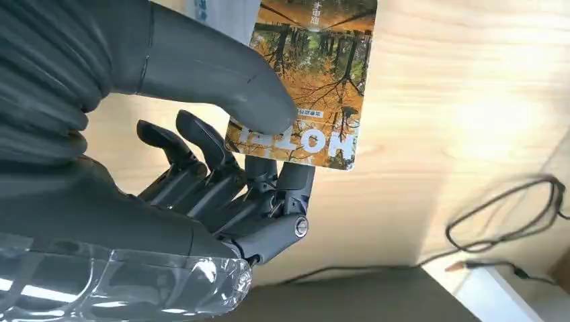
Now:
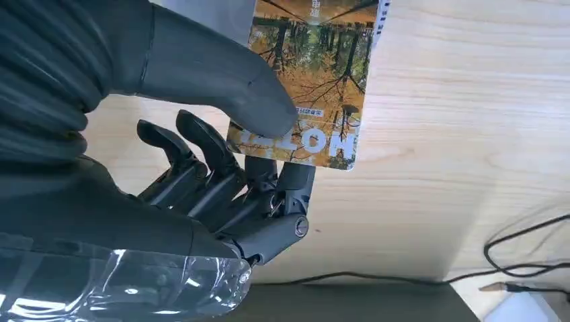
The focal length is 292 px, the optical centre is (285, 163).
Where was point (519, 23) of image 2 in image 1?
[457, 44]
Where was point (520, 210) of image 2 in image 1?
[471, 193]
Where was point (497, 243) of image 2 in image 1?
[455, 225]
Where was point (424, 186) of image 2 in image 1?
[396, 177]
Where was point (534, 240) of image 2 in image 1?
[482, 219]
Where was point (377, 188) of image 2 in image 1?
[358, 183]
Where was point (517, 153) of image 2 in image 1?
[464, 145]
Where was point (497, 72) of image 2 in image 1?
[445, 80]
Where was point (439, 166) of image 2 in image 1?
[407, 159]
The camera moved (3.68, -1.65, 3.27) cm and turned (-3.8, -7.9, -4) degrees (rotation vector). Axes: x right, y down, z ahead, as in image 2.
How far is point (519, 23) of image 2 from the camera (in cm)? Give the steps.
Same point in image 1: (457, 44)
Lens distortion: small
Corrected for the turn = (457, 44) rotated by (3.8, 7.9, 4) degrees = (533, 23)
Shift in x = 533 − 519 = 14 px
Pixels from centre = 533 − 285 = 248 px
Depth = (focal length × move right − pixels from centre × move ahead) / shift = (292 × 3.68 − 248 × 3.27) / 14 = (1074.56 − 810.96) / 14 = 263.6 / 14 = 18.8 cm
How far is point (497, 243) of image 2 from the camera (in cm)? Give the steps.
Same point in image 1: (455, 225)
Lens distortion: small
Corrected for the turn = (455, 225) rotated by (3.8, 7.9, 4) degrees = (506, 224)
Shift in y = 224 − 243 = -19 px
Pixels from centre = 224 − 163 = 61 px
Depth = (focal length × move down − pixels from centre × move ahead) / shift = (292 × (-1.65) − 61 × 3.27) / (-19) = (-481.8 − 199.47) / (-19) = -681.27 / (-19) = 35.9 cm
